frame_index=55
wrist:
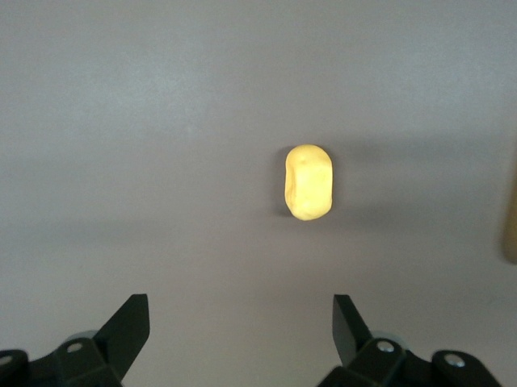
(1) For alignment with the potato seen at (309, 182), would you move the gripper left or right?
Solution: Right
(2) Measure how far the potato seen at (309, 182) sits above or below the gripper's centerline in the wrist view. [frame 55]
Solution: Up 2.4 inches
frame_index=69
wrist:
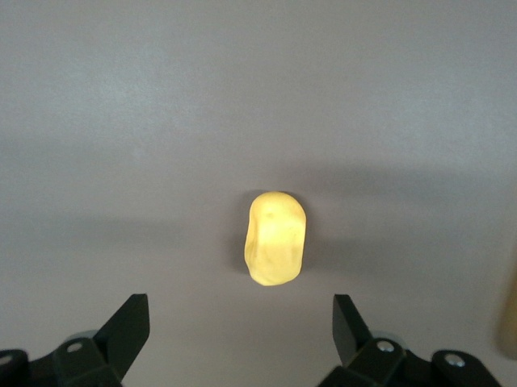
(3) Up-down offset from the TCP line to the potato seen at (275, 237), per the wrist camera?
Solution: Up 0.5 inches
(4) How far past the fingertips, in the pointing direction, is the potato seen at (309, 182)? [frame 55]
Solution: Roughly 8.3 inches
